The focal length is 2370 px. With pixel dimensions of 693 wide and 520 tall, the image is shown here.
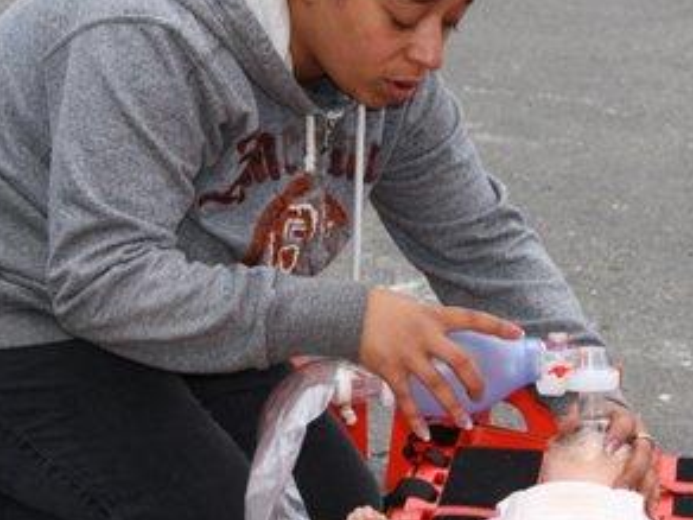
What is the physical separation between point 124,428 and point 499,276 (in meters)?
0.73

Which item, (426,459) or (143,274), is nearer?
(143,274)

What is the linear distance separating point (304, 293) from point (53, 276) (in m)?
0.35

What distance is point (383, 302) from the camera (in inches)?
125

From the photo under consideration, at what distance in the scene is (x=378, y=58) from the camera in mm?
3240

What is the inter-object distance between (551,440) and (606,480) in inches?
7.8

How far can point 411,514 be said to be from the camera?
11.7 ft

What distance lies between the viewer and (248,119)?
3.37 m

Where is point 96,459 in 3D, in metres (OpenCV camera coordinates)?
(-0.37, 0.29, 3.48)

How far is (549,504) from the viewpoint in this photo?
324 centimetres

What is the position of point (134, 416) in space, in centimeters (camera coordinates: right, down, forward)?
(-31, 23, 348)

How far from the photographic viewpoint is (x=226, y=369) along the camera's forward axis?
3.29 m

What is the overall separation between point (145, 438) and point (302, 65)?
590mm

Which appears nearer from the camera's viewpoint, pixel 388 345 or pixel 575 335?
pixel 388 345

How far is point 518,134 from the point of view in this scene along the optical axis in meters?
6.24

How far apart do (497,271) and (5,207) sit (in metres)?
0.85

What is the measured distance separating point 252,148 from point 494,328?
1.69 feet

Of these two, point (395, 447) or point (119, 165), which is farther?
point (395, 447)

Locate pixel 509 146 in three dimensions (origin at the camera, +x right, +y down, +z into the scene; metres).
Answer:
(0.42, -0.29, 6.13)

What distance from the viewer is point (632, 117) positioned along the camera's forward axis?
6430 millimetres

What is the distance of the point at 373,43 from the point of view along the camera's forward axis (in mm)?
3226
